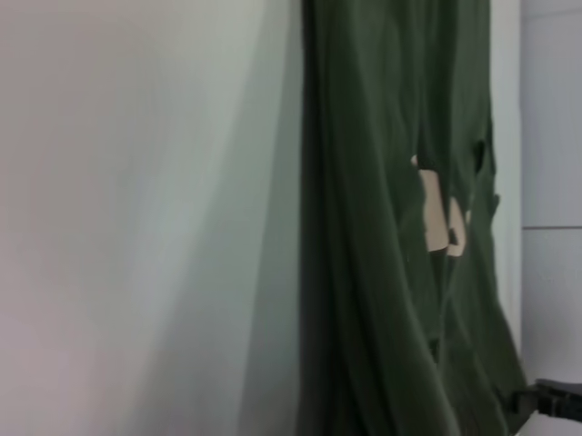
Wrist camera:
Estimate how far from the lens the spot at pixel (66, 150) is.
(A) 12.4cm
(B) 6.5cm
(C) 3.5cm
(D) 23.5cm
(A) 12.4cm
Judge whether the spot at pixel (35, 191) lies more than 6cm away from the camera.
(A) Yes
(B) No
(A) Yes
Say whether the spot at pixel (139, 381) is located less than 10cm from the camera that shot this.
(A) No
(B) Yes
(A) No
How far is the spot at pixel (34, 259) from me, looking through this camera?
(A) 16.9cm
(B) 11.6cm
(B) 11.6cm
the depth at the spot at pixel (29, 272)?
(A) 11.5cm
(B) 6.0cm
(A) 11.5cm
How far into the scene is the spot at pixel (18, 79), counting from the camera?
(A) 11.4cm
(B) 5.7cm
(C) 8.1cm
(A) 11.4cm
